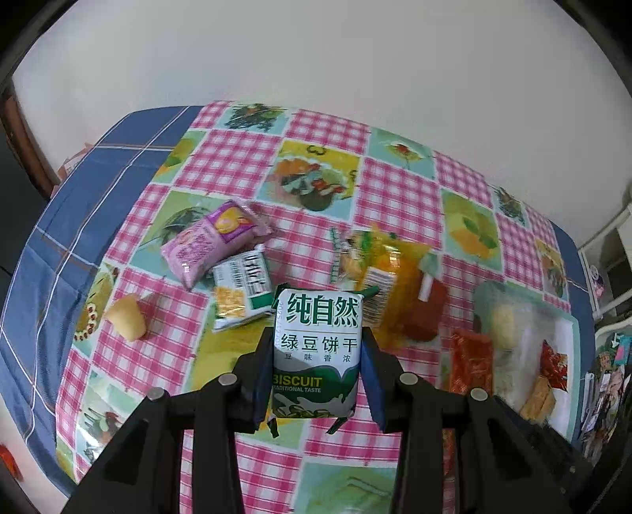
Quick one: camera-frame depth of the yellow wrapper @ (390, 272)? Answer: 0.20 metres
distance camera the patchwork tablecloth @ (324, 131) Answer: 0.33 metres
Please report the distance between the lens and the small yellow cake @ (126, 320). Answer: 0.17 metres
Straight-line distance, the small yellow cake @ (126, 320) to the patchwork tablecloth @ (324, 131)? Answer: 0.36 metres
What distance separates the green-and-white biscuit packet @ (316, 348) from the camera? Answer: 0.10 metres
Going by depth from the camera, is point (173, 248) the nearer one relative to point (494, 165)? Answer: yes
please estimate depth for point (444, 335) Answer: 0.23 metres
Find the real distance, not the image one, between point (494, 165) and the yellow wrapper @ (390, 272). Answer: 0.37 metres
